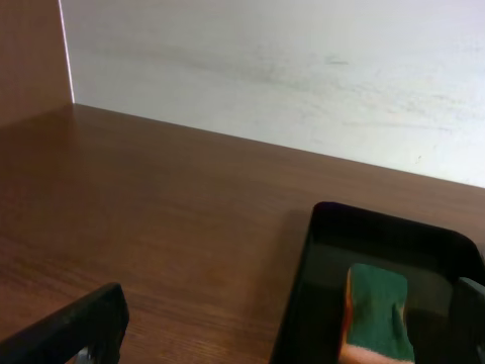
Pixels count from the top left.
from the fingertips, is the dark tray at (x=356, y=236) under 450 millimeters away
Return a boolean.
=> true
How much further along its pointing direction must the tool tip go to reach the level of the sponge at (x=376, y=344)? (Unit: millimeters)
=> 101 millimeters forward.
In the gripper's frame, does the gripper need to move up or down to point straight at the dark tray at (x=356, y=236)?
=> Go down.
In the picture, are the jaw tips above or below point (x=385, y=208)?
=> In the picture, the jaw tips are below point (x=385, y=208).
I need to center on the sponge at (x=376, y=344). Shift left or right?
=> Right, that's it.
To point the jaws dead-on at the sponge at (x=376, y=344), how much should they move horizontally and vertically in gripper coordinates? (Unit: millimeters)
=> It's 67 millimeters right and 151 millimeters down in the gripper's frame.
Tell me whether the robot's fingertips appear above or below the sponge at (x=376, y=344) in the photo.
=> The robot's fingertips appear above the sponge at (x=376, y=344) in the photo.
